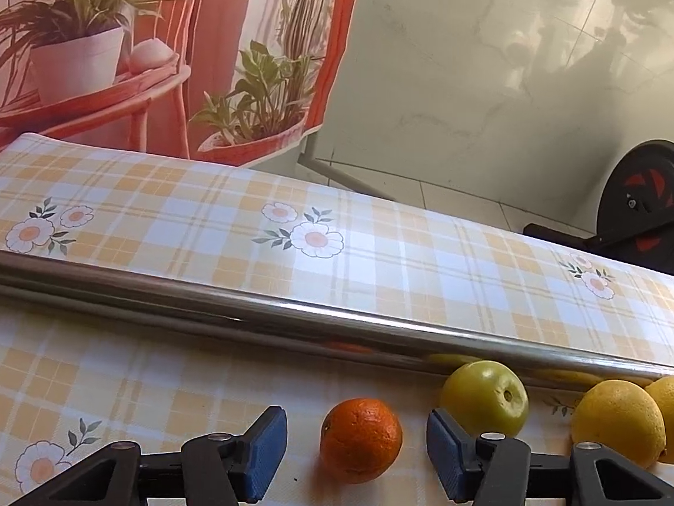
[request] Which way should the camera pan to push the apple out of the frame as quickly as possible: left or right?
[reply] Left.
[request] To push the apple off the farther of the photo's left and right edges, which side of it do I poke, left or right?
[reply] Right.
